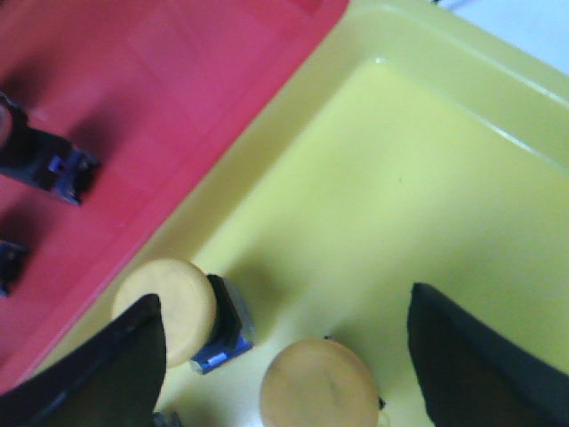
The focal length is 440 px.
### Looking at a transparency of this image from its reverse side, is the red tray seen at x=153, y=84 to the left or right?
right

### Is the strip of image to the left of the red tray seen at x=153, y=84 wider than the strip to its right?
no

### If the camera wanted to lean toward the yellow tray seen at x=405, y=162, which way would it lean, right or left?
right

